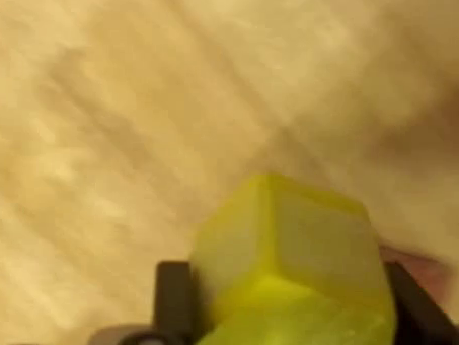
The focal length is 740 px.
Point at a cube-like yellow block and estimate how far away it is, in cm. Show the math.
Position in the image: (294, 303)
Edges: (203, 300), (392, 296)
Span in pixels = sqrt((392 - 203)**2 + (300 - 296)**2) = 189 px
Real span ~ 3.7 cm
Depth = focal length * real span / span in pixels = 740 * 3.7 / 189 = 14.5 cm
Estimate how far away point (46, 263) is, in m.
0.336
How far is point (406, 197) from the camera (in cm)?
24.2
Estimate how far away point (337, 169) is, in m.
0.248
